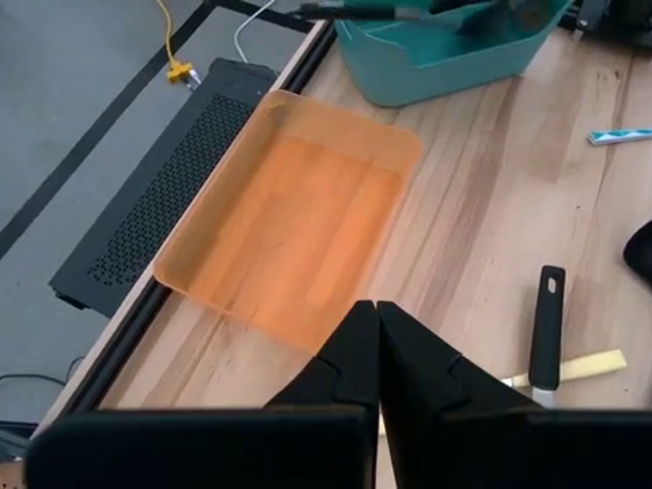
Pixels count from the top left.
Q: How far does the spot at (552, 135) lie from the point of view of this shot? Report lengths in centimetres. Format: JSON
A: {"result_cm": 54.2}
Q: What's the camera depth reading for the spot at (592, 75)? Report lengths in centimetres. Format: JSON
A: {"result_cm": 58.1}
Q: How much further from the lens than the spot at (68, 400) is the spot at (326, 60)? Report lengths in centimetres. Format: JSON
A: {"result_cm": 19.4}
